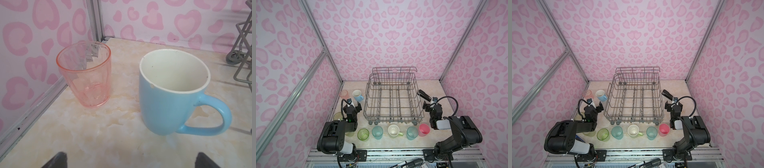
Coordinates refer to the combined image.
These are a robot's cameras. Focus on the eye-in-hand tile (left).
Input: How far must the fingertips go to be at the blue mug @ 169,109? In cm, please. Reply in plain English.
Output: 7.9 cm, roughly.
